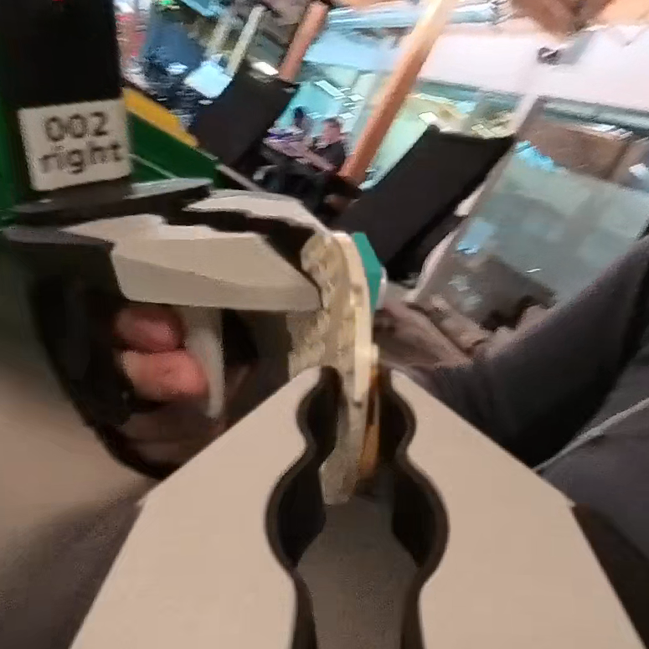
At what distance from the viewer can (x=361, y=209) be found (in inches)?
57.70

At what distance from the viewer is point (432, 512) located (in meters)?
0.093

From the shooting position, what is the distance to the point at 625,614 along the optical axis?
72mm

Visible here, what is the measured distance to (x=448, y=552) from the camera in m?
0.083

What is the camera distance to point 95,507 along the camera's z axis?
0.894 ft

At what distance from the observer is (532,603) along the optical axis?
7.4 centimetres

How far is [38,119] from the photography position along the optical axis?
266 mm

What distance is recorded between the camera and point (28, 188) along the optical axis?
0.277 metres

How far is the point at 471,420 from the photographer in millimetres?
444
